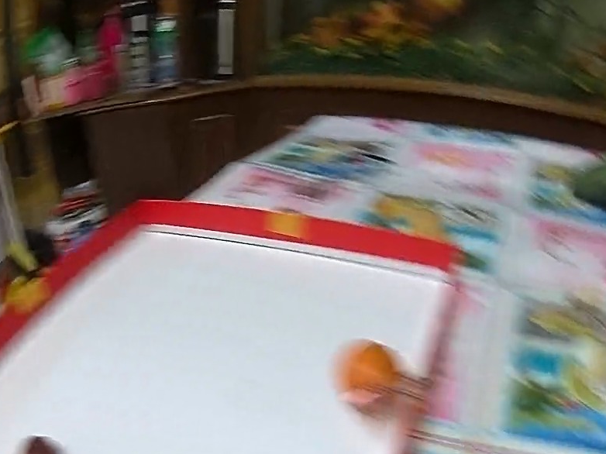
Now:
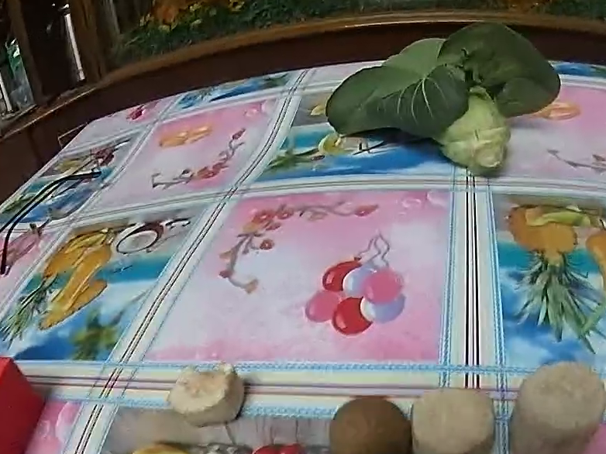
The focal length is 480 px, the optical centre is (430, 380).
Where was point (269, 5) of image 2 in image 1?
[420, 58]
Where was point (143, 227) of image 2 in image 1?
[456, 208]
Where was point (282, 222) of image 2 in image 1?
[565, 237]
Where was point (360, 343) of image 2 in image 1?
out of view
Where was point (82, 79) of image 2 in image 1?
[228, 73]
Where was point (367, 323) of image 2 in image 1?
out of view
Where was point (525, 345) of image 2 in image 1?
out of view
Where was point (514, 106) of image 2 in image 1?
out of view
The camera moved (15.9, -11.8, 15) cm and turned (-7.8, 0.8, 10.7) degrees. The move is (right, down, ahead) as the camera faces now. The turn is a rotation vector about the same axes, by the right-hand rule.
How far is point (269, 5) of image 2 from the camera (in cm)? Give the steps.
Match in image 1: (420, 58)
Lens distortion: too large to triangulate
Estimated depth ≈ 82.1 cm
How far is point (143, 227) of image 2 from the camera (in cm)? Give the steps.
Match in image 1: (456, 208)
Lens distortion: too large to triangulate
Estimated depth ≈ 24.2 cm
